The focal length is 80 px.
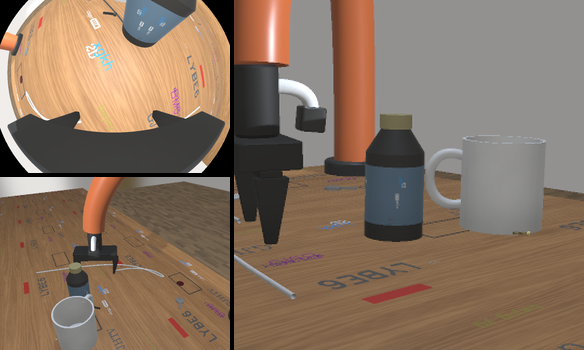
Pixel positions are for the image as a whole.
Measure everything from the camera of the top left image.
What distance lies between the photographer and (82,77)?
91 mm

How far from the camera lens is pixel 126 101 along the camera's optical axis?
3.72 inches

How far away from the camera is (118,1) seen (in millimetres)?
79

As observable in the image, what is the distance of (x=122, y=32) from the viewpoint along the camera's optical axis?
0.284 feet

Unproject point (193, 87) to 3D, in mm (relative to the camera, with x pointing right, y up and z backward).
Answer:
(157, -3, -94)

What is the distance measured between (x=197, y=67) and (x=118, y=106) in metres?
0.19

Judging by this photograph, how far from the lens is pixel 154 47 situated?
8.9 cm

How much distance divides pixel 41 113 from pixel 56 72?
0.315ft

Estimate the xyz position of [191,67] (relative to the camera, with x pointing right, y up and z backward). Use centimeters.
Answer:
(15.2, 3.7, -9.1)

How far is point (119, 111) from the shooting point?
0.313 ft

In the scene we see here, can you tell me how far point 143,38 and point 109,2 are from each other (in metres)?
0.11

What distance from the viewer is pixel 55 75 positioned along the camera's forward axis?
9.1 centimetres

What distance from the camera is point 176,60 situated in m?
0.09

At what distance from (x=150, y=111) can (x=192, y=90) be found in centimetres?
10.7
